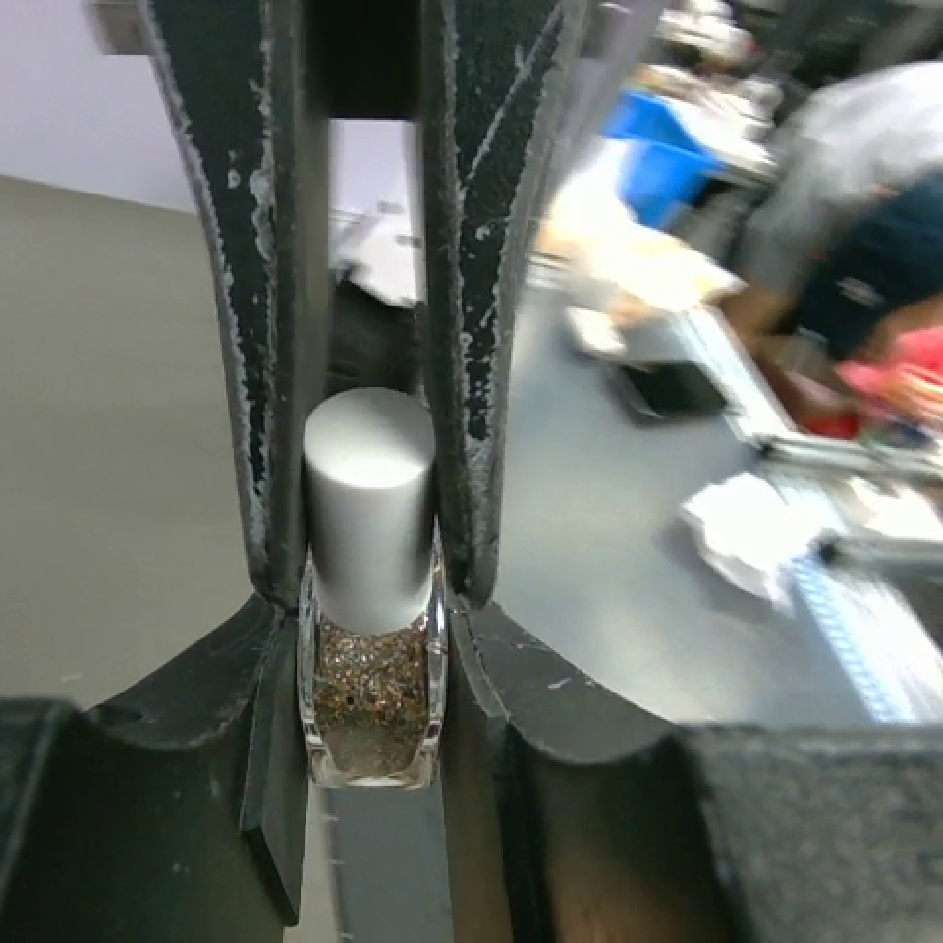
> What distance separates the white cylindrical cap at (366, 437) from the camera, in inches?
About 3.3 inches.
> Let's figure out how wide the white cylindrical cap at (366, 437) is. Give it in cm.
About 1.4 centimeters.
